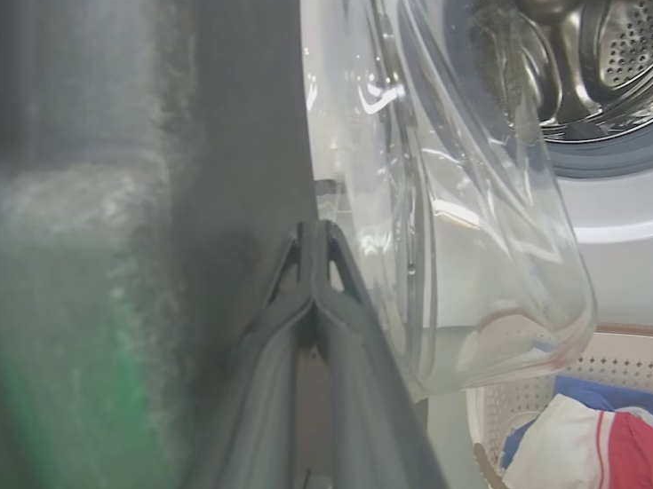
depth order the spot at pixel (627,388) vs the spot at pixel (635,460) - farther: the spot at pixel (627,388)
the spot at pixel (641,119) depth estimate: 0.481 m
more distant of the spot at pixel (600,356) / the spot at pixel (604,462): the spot at pixel (600,356)
